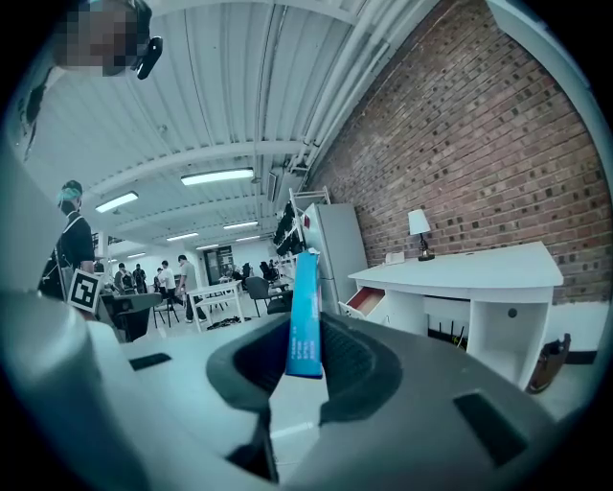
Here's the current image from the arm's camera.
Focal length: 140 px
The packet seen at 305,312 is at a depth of 0.10 m.
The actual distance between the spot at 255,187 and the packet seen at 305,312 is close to 3.64 m.
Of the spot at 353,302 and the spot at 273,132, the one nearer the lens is the spot at 353,302.
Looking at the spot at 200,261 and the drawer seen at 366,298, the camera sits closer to the drawer seen at 366,298.
